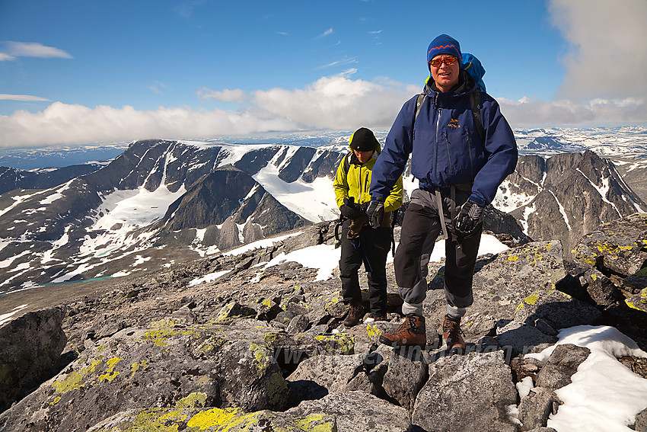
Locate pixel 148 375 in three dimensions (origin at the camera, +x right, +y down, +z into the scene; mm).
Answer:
(-2547, 2319, 4453)

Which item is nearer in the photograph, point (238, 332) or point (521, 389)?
point (521, 389)

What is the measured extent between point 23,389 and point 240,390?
382 cm

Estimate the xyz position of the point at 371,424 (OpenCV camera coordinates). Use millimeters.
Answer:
(601, 2626, 3859)

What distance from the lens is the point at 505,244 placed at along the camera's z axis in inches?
513

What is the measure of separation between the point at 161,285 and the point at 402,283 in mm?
29876

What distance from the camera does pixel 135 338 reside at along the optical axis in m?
5.09

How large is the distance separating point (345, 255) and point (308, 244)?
1863 cm

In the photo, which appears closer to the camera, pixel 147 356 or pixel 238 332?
pixel 147 356

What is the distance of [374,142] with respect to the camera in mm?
7355

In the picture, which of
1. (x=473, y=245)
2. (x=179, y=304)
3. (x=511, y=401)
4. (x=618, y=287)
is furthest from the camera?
(x=179, y=304)

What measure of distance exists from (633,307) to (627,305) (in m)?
0.18

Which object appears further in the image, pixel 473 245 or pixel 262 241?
pixel 262 241

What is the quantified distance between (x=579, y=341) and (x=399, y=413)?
10.7ft

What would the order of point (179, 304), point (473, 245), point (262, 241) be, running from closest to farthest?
point (473, 245), point (179, 304), point (262, 241)

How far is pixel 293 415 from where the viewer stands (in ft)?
12.5

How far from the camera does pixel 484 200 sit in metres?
4.50

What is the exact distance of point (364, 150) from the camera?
7.20 m

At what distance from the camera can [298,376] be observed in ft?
17.2

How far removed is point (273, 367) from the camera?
4590 mm

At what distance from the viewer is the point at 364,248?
7.72 m

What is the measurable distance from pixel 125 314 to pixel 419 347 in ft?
64.8

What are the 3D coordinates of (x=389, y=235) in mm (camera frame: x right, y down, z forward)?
(1633, 472, 7578)
